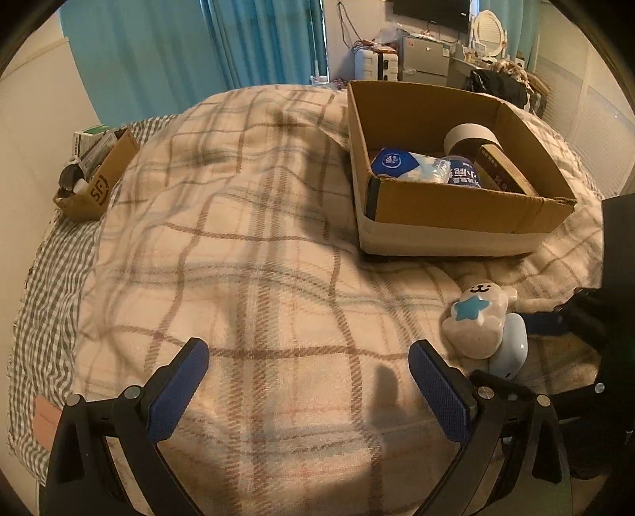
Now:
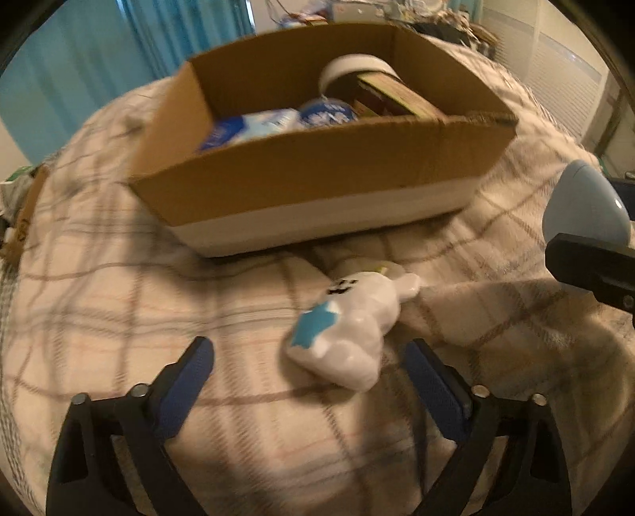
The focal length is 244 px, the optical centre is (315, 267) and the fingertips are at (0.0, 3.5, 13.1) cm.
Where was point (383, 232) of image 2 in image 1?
[485, 261]
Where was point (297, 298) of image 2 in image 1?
[442, 295]
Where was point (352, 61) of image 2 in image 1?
[475, 130]
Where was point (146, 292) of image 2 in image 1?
[342, 269]
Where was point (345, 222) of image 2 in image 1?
[469, 248]
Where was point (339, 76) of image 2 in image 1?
[466, 139]
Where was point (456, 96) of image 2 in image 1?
[539, 173]
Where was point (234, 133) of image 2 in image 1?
[413, 166]
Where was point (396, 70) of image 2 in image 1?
[498, 140]
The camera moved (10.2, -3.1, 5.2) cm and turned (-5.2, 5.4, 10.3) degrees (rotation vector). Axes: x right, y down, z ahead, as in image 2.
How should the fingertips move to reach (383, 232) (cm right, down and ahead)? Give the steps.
Same point in image 1: (485, 261)
Lens distortion: too large to triangulate
Estimated depth ≈ 16.5 cm
Right of the camera ≈ 4.8 cm
Down from the camera ≈ -2.4 cm
From the fingertips = (right, down, depth) − fingertips = (4.8, -2.4, 16.5) − (0.0, 3.5, 13.1) = (4.8, -5.9, 3.4) cm
Between the fingers? no
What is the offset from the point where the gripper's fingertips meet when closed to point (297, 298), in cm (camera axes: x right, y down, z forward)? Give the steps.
Same point in image 1: (442, 295)
Lens distortion: too large to triangulate
Estimated depth ≈ 14.4 cm
Right of the camera = (x − centre x) × depth ÷ focal length = (297 − 315) × 14.4 ÷ 244 = -1.1 cm
Down from the camera = (y − centre y) × depth ÷ focal length = (298 − 267) × 14.4 ÷ 244 = 1.8 cm
From the fingertips = (right, down, depth) − fingertips = (-1.1, 1.8, 14.4) − (0.0, 3.5, 13.1) = (-1.1, -1.7, 1.3) cm
Between the fingers? no
